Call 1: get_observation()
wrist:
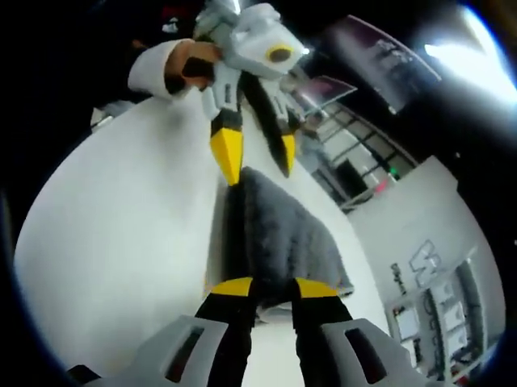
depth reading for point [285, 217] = 7.4 inches.
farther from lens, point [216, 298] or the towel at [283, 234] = The towel at [283, 234].
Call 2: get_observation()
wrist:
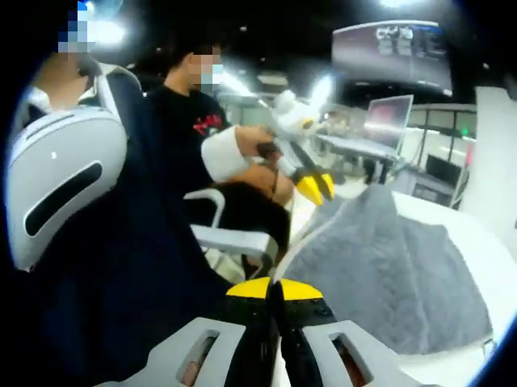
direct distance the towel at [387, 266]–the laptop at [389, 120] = 24.2 inches.
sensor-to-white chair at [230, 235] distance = 15.3 inches.
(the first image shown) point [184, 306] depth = 3.8 inches.
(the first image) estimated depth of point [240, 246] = 7.2 inches.
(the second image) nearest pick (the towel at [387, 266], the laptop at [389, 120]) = The towel.
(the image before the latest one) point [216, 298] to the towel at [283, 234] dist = 4.1 inches.
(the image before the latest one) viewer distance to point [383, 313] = 23.9 inches.
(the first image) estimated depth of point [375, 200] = 97.4 inches.
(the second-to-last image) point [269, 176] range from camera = 14.1 inches.
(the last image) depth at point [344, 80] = 24.7 inches.
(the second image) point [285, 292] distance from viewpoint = 3.6 inches.
